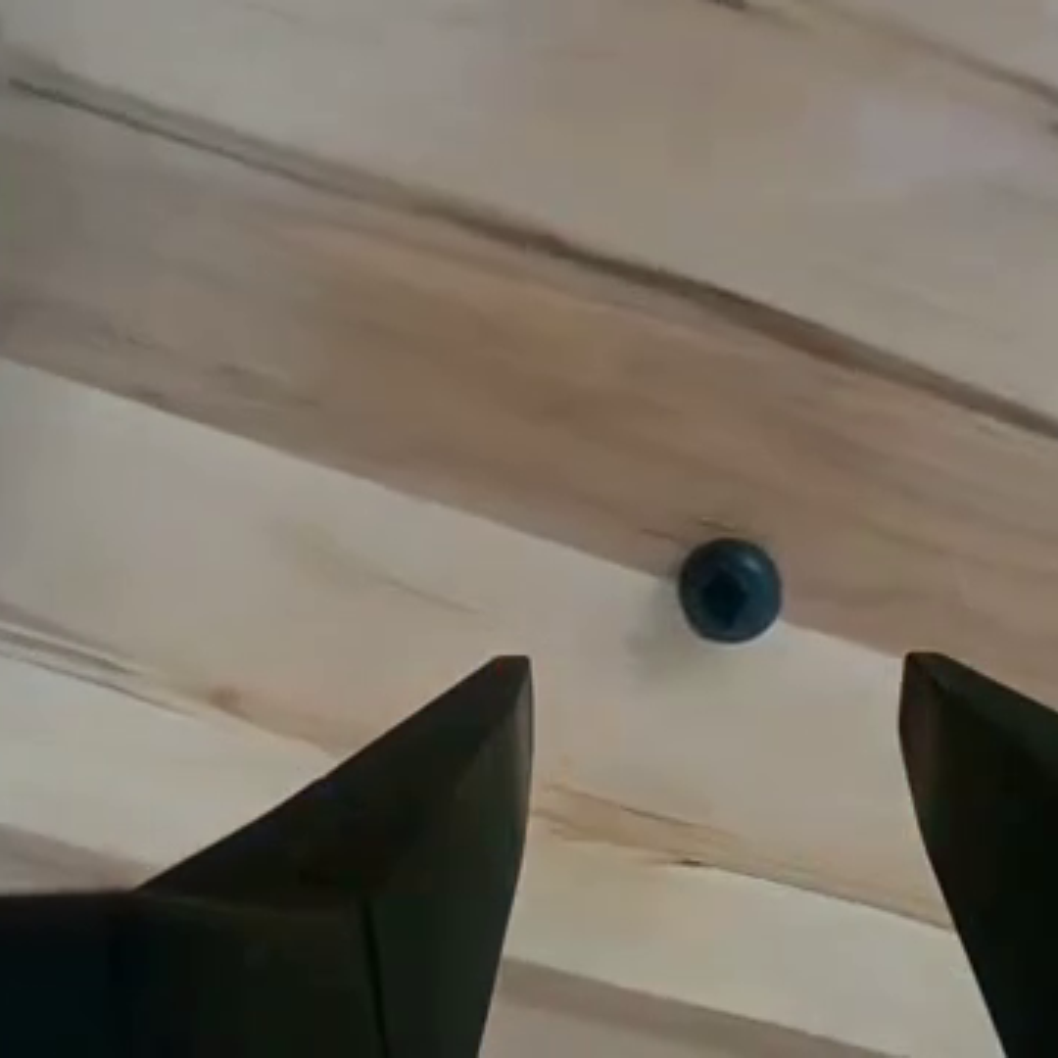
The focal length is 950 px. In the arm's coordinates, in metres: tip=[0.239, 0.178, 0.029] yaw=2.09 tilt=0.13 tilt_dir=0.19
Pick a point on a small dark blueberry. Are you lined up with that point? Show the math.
Small dark blueberry: pixel (730, 589)
Where the gripper would land: (719, 539)
Offset right in the image ≈ 0.002 m
Offset up in the image ≈ -0.007 m
Image right, in the arm's axes = (cos(yaw), sin(yaw)) = (cos(2.09), sin(2.09)) = (-0.496, 0.868)
Image up, in the arm's axes = (-sin(yaw), cos(yaw)) = (-0.868, -0.496)
Move = offset right × image right + offset up × image up = 0.002 × (-0.496, 0.868) + (-0.007) × (-0.868, -0.496) = (0.005, 0.005) m
Goal = tip + move = (0.239, 0.178) + (0.005, 0.005) = (0.244, 0.183) m
Distance to move = √(0.005² + 0.005²) = 0.007 m
Lined up (within 0.02 m)? 0.007 < 0.02, so yes
